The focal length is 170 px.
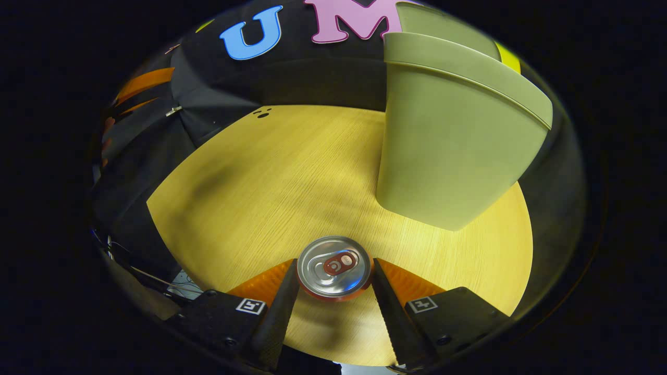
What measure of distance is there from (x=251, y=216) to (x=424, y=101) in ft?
1.035

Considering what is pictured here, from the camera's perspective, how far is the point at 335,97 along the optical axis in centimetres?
52.7

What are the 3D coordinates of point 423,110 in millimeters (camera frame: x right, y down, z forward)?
(81, -85, 117)

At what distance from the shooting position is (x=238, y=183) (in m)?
0.335

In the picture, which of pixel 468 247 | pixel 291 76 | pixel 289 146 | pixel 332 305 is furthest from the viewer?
pixel 291 76

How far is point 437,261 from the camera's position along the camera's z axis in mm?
195

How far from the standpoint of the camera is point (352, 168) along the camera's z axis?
33.5 cm

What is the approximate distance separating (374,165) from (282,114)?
47.5 centimetres

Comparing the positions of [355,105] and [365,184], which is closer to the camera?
[365,184]

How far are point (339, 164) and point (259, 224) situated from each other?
20.8cm

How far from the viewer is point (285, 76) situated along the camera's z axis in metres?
0.463

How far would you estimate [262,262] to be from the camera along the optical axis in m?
0.218

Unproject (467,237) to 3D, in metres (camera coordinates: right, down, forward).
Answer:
(0.230, 0.086, 0.209)

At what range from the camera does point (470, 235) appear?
0.210 meters

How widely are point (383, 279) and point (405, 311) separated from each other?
0.045 m

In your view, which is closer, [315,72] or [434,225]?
[434,225]

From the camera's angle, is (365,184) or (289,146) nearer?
(365,184)

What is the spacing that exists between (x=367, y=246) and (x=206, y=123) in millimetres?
1002

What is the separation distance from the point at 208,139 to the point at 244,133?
34.6cm

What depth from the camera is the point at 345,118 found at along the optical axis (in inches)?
19.42

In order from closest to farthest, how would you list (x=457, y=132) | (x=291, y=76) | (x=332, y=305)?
(x=457, y=132) < (x=332, y=305) < (x=291, y=76)

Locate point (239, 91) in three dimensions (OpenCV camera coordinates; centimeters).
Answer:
(-46.1, -56.7, 56.9)

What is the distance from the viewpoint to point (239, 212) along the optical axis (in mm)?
282
